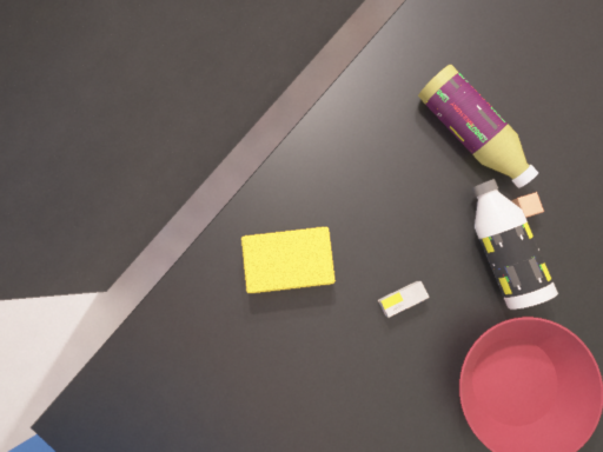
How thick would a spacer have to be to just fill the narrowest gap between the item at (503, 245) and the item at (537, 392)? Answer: 12 millimetres
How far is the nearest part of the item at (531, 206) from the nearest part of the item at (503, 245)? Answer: 6 millimetres
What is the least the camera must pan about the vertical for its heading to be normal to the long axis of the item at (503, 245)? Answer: 69 deg
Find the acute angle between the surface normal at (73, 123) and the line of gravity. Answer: 90 deg
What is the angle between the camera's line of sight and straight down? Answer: 6 deg
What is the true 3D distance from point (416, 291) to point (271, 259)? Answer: 192 millimetres
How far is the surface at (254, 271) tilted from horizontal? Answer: 0 deg
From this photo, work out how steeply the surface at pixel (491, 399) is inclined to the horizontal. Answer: 0 deg
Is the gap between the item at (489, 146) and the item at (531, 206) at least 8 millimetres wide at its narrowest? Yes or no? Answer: yes
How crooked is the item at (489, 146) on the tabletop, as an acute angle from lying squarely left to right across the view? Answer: 49 deg
